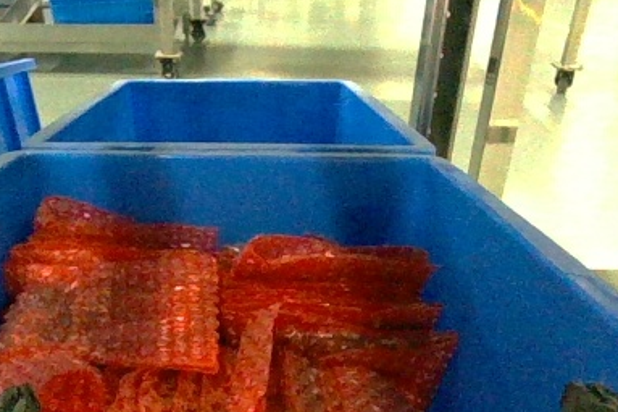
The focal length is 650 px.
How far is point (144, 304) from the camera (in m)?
0.42
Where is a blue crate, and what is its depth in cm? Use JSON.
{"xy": [288, 115], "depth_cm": 98.9}
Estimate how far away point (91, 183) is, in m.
0.53
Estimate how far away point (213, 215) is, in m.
0.54
